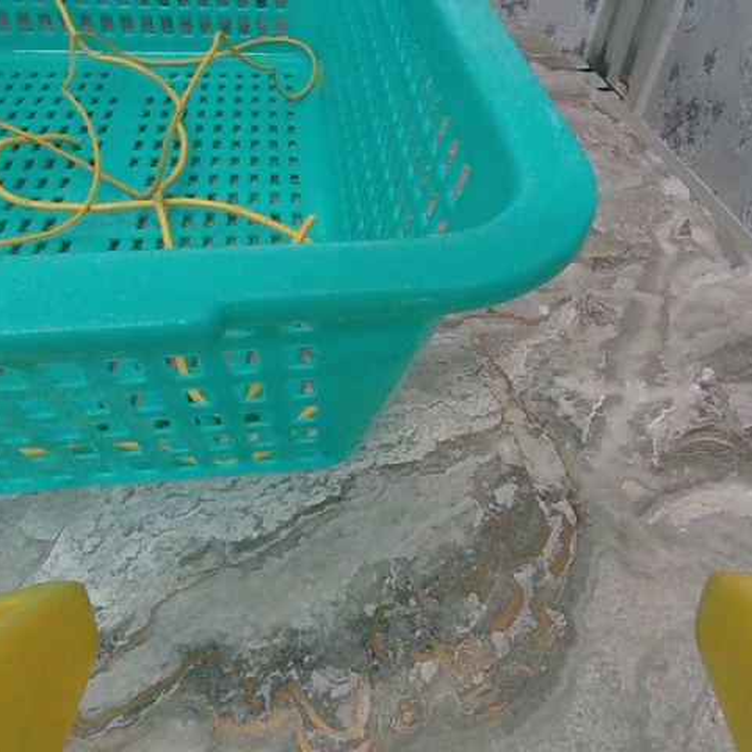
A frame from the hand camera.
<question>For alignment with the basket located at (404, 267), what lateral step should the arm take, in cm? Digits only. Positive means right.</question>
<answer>+0.1</answer>
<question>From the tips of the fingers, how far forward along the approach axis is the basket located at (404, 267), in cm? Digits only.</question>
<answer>1.5</answer>
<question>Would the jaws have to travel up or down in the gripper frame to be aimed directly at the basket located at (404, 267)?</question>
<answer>up</answer>
